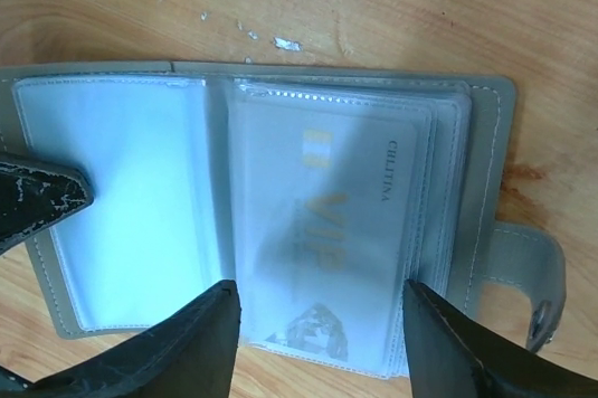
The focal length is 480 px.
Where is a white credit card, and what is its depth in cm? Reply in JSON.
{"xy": [326, 154], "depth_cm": 13.9}
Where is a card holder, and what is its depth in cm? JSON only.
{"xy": [165, 107], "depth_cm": 14.9}
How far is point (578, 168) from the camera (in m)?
0.132
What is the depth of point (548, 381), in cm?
7.2
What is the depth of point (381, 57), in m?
0.133
